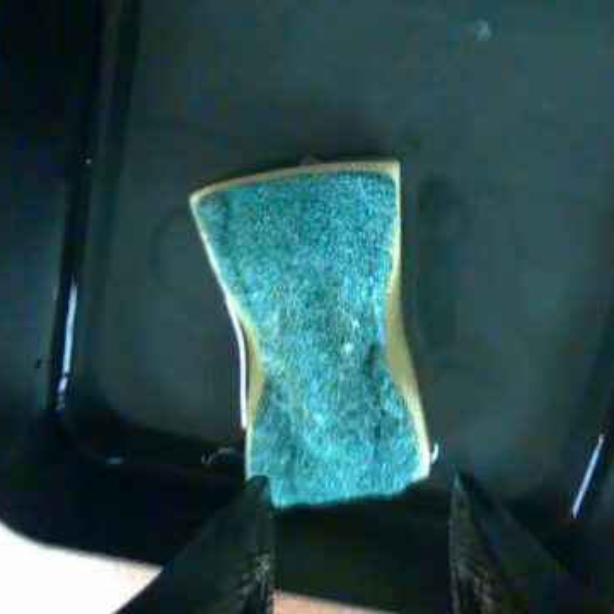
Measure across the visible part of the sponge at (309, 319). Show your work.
Real size ~ 9.3 cm
Edges: (292, 167), (330, 504)
Apparent size = sqrt((330 - 292)**2 + (504 - 167)**2) = 339 px
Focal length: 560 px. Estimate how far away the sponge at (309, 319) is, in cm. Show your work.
Depth = focal length * real size / apparent size = 560 * 9.3 / 339 = 15.4 cm
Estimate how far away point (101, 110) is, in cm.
15.8
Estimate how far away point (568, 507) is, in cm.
18.5
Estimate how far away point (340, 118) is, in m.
0.159
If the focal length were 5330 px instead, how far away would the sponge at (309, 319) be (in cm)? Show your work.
Depth = focal length * real size / apparent size = 5330 * 9.3 / 339 = 146.2 cm
